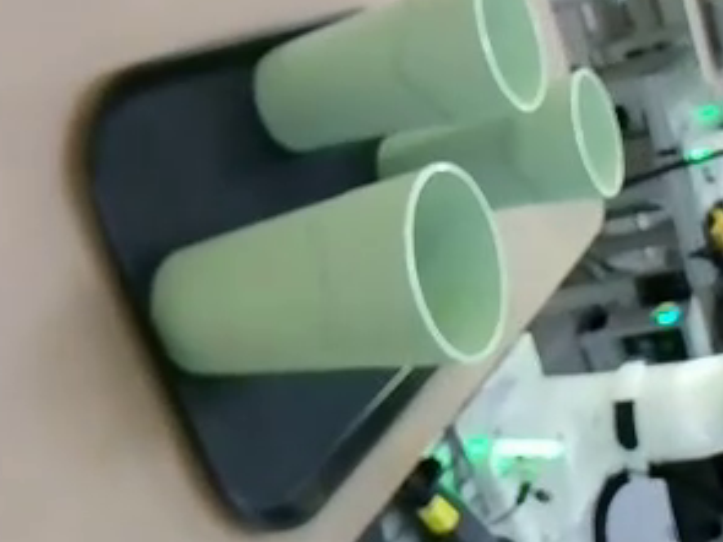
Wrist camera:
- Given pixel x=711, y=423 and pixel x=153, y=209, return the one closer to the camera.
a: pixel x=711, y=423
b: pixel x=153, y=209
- b
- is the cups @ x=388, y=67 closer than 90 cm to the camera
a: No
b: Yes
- b
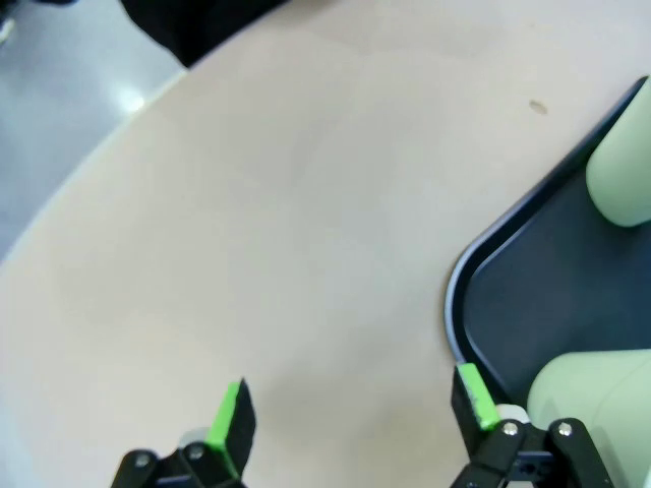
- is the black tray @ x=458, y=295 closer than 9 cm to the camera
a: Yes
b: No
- b
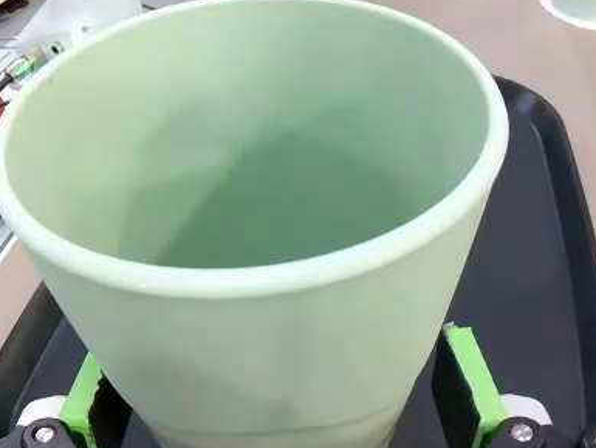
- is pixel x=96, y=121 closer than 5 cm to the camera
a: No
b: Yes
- a
